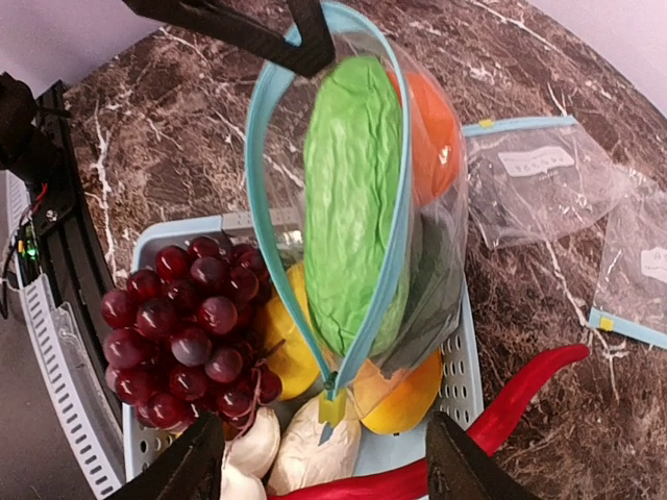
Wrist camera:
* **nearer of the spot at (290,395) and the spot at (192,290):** spot at (192,290)
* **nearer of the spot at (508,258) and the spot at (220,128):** spot at (508,258)
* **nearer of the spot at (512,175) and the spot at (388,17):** spot at (512,175)
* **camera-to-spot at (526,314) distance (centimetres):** 26
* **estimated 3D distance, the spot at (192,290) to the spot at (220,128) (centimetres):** 24
